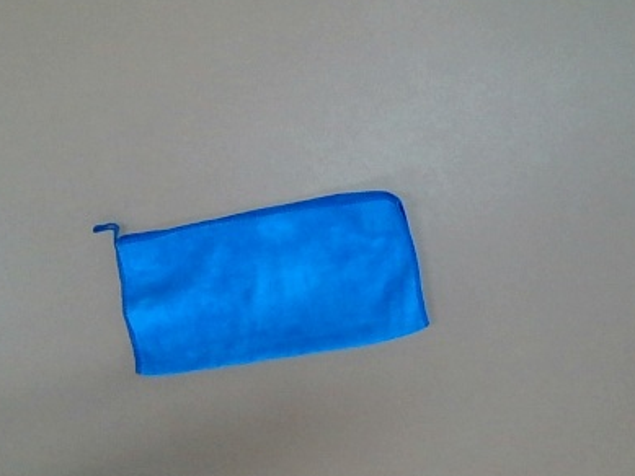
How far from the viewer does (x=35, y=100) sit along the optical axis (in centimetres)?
63.5

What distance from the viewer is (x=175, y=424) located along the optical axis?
2.086 feet

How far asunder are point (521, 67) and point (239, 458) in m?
0.48

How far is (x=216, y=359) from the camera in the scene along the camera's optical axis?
2.076 ft

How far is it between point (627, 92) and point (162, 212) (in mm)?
470

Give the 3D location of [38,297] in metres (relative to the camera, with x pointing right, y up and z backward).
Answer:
(-0.283, -0.061, -0.637)

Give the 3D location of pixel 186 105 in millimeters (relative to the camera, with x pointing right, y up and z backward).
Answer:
(-128, 129, -632)

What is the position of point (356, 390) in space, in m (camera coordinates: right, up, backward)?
(0.040, -0.155, -0.632)

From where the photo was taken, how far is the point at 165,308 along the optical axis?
63.4 centimetres

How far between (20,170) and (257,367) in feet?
1.01

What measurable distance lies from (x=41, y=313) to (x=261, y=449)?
0.865 ft

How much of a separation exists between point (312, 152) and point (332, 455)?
0.31 meters

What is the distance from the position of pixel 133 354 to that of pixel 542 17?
1.713 ft

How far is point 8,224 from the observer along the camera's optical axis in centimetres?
63.7

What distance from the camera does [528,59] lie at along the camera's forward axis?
62.3cm

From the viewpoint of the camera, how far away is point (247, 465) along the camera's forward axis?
63.5 cm

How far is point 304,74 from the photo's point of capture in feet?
2.06

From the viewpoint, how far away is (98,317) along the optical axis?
0.64m
